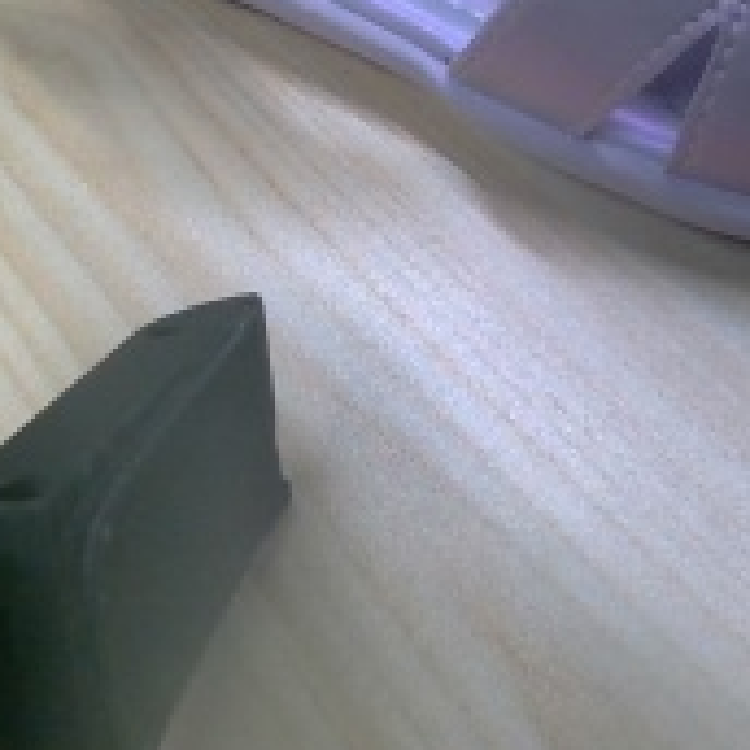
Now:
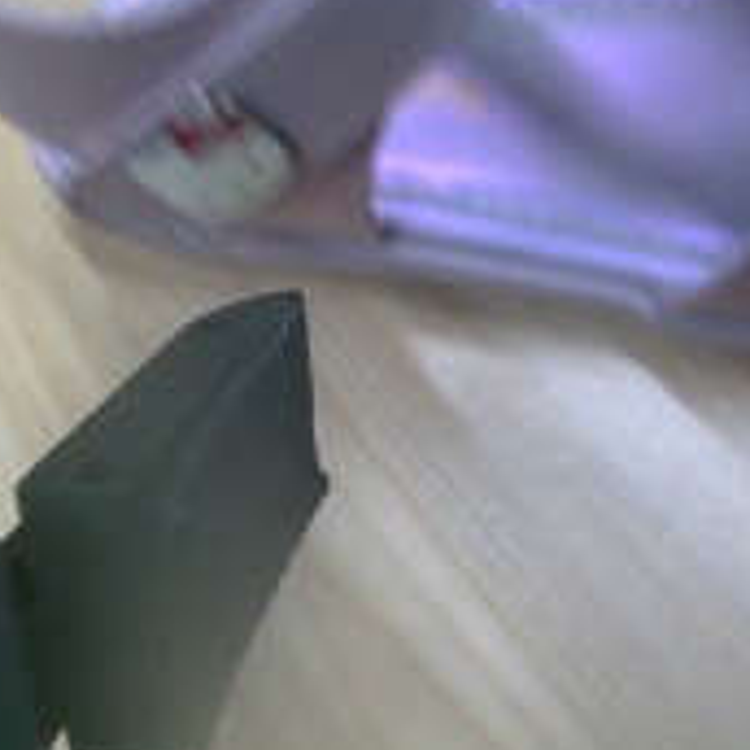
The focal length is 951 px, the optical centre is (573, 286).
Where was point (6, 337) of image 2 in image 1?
out of view
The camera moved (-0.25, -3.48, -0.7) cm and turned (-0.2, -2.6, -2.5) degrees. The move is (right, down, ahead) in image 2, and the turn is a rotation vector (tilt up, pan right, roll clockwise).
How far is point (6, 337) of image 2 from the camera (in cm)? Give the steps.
Same point in image 1: out of view, so can't triangulate
Depth: about 13.9 cm
